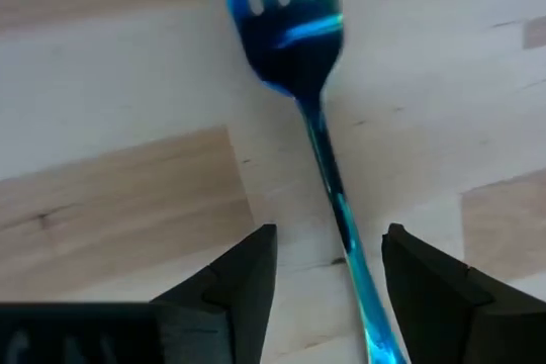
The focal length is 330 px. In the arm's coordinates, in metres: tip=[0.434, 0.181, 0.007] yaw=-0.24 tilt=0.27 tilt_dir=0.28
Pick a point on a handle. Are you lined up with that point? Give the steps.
Handle: at (347, 228)
Where the gripper would land: (323, 233)
Offset right in the picture ≈ 0.007 m
Offset up in the picture ≈ 0.002 m
Picture right, in the arm's axes = (cos(yaw), sin(yaw)) = (cos(-0.24), sin(-0.24)) = (0.971, -0.238)
Picture up, in the arm's axes = (-sin(yaw), cos(yaw)) = (0.238, 0.971)
Move = offset right × picture right + offset up × picture up = 0.007 × (0.971, -0.238) + 0.002 × (0.238, 0.971) = (0.007, 0.000) m
Goal = tip + move = (0.434, 0.181) + (0.007, 0.000) = (0.441, 0.181) m
Length of the move = √(0.007² + 0.000²) = 0.007 m
Lined up (within 0.02 m)? 0.007 < 0.02, so yes
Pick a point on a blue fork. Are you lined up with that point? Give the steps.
Blue fork: at (319, 152)
Where the gripper would land: (323, 233)
Offset right in the picture ≈ -0.004 m
Offset up in the picture ≈ 0.028 m
Picture right, in the arm's axes = (cos(yaw), sin(yaw)) = (cos(-0.24), sin(-0.24)) = (0.971, -0.238)
Picture up, in the arm's axes = (-sin(yaw), cos(yaw)) = (0.238, 0.971)
Move = offset right × picture right + offset up × picture up = -0.004 × (0.971, -0.238) + 0.028 × (0.238, 0.971) = (0.003, 0.028) m
Goal = tip + move = (0.434, 0.181) + (0.003, 0.028) = (0.437, 0.209) m
Length of the move = √(0.003² + 0.028²) = 0.028 m
Lined up (within 0.02 m)? 0.028 ≥ 0.02, so no
